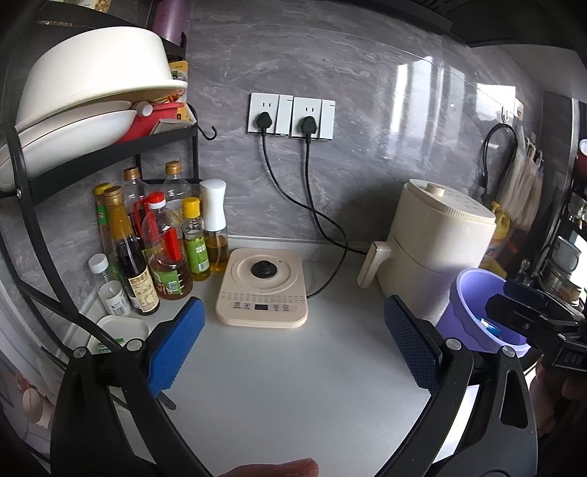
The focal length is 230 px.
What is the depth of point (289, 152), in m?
0.460
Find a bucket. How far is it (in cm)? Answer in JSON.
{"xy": [473, 287], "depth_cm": 31.9}
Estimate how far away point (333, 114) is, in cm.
41.5
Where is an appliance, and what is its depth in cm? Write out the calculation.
Position in the image: (261, 288)
Opposite edges: (221, 286), (305, 290)
Size in the image = √((305 − 221)² + (290 − 286)²) = 84 px
Actual size ≈ 17.0 cm
Distance = focal length × actual size / size in the image = 230 × 17.0 / 84 = 46.5 cm
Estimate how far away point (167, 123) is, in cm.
25.2
